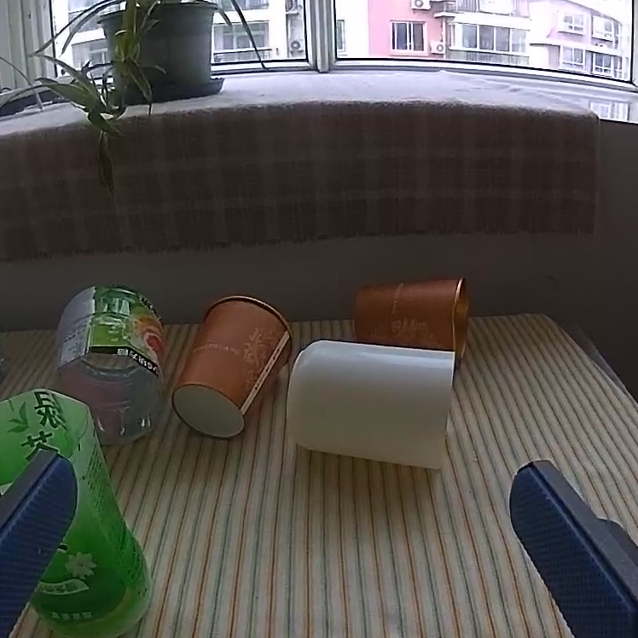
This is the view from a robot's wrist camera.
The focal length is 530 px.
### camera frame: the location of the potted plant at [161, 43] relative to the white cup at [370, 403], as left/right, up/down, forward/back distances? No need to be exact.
193 millimeters to the left; 356 millimeters up; 242 millimeters forward.

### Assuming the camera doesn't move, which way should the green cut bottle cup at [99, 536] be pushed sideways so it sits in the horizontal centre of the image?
Right.

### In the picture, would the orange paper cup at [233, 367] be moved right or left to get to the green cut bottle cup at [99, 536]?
Left.

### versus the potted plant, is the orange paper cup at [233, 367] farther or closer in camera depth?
Closer.

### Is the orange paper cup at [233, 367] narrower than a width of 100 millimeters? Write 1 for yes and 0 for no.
1

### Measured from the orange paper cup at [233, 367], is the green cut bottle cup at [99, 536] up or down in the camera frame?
Down.

